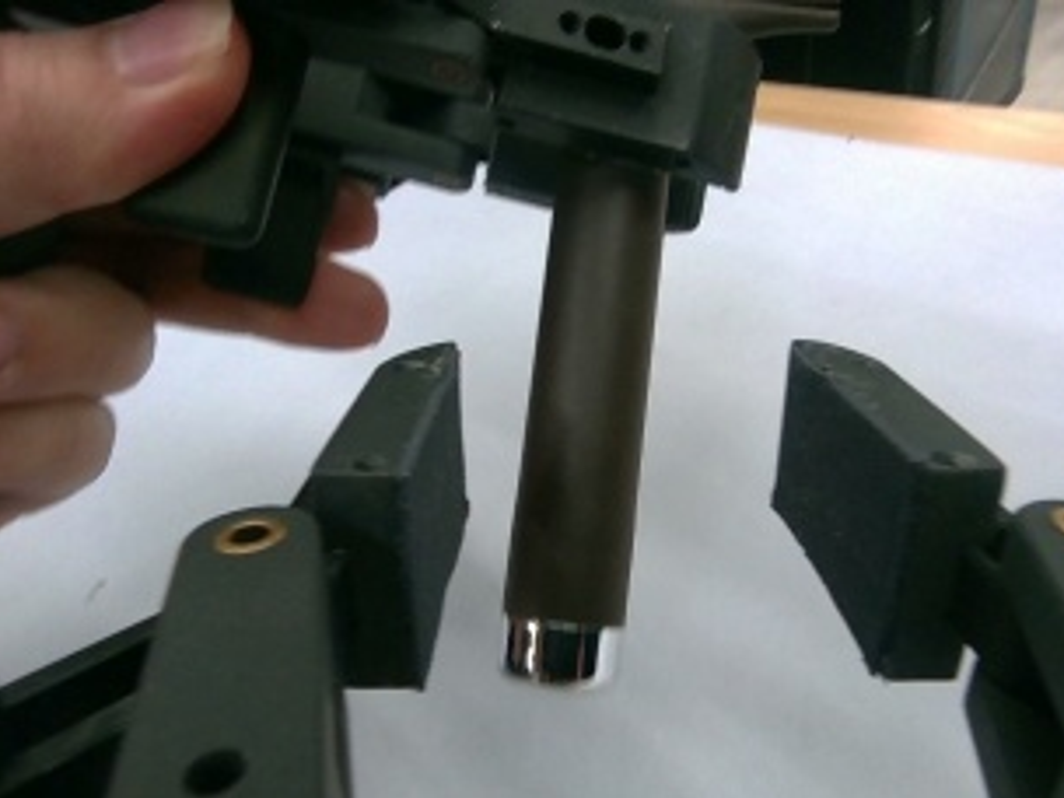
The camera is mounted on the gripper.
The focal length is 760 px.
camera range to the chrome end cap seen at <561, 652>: 0.107m
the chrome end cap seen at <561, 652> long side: 0.015m
